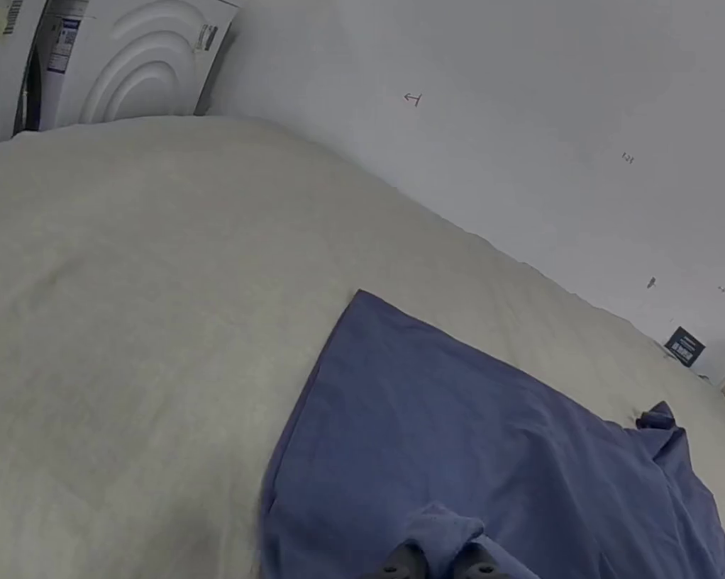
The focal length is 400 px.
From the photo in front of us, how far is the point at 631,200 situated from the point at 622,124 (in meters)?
0.25

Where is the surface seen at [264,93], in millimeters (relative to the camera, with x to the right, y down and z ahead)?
(-336, -642, 1222)

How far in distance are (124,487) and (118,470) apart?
12 mm

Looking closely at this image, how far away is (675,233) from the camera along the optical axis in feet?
3.49

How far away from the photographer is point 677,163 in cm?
98.8

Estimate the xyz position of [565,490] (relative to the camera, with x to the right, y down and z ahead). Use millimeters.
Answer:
(184, 182, 303)

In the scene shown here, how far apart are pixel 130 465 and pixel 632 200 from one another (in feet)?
4.49

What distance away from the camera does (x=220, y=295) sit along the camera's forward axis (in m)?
0.38

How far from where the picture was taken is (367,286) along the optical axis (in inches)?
20.10

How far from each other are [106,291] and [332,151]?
0.98 meters

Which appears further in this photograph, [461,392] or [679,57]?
[679,57]

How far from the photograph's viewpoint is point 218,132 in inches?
33.31

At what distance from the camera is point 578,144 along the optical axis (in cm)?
106.2

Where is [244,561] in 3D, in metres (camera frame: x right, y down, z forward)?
(-0.073, 0.145, 0.184)

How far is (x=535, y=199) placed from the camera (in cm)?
115.3

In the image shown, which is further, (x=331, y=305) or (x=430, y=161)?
(x=430, y=161)

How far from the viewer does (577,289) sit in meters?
1.21

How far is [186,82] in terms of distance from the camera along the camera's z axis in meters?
1.03

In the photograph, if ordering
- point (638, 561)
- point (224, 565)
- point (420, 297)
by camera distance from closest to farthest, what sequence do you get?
point (224, 565)
point (638, 561)
point (420, 297)

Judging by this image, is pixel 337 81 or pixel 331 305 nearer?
pixel 331 305

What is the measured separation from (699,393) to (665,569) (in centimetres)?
94.3

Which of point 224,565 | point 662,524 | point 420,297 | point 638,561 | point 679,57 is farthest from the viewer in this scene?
point 679,57

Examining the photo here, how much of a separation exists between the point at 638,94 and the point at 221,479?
137.2cm
